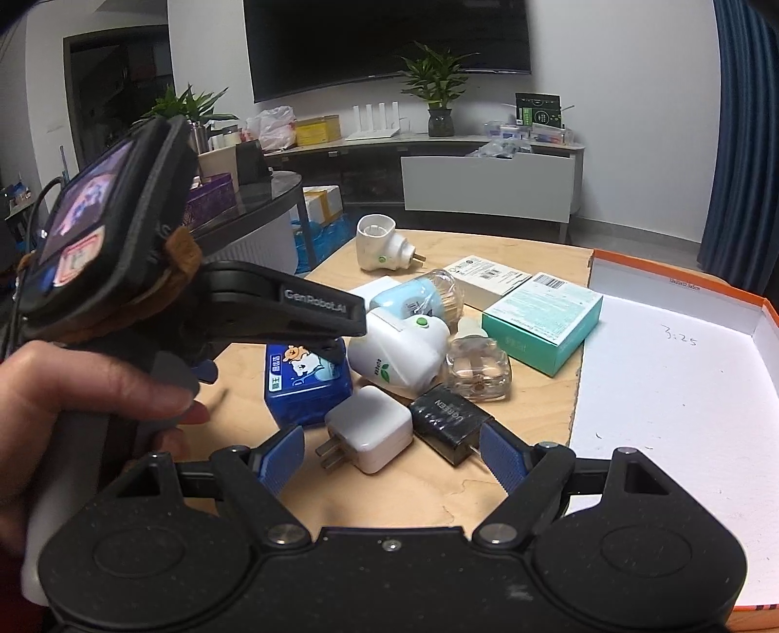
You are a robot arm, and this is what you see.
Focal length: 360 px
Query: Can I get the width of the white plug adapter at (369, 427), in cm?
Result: around 5.5 centimeters
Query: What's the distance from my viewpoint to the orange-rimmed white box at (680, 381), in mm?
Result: around 210 millimeters
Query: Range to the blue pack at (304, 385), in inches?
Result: around 8.2 inches
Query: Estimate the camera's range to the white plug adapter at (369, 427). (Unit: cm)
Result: around 18.5 centimeters
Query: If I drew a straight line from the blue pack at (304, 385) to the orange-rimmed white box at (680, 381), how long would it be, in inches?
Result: around 10.7 inches
